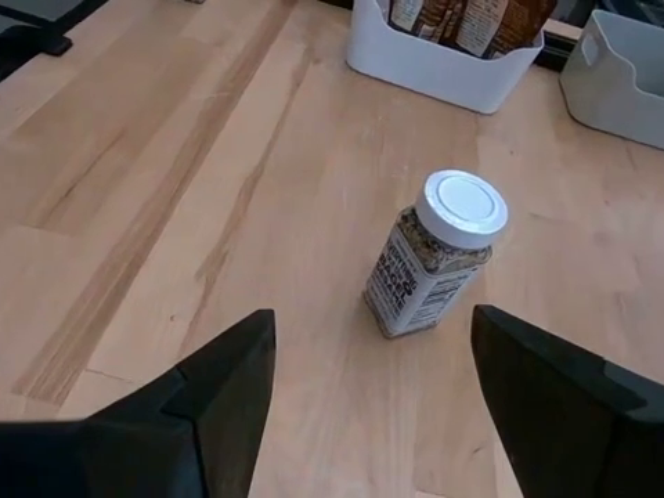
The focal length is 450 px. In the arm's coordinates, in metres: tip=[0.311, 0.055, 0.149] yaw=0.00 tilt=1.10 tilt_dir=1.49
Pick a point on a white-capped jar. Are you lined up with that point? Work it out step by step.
White-capped jar: at (446, 228)
Spot straight below the gripper: (293, 493)
Offset right in the picture ≈ 0.056 m
Offset up in the picture ≈ 0.093 m
Picture right, in the arm's axes = (cos(yaw), sin(yaw)) = (cos(0.00), sin(0.00)) = (1.000, 0.000)
Picture up, in the arm's axes = (-sin(yaw), cos(yaw)) = (0.000, 1.000)
Move = offset right × picture right + offset up × picture up = 0.056 × (1.000, 0.000) + 0.093 × (0.000, 1.000) = (0.056, 0.093) m
New position = tip + move = (0.311, 0.055) + (0.056, 0.093) = (0.367, 0.148) m
Distance to move = √(0.056² + 0.093²) = 0.109 m
Lined up (within 0.02 m)? 0.109 ≥ 0.02, so no
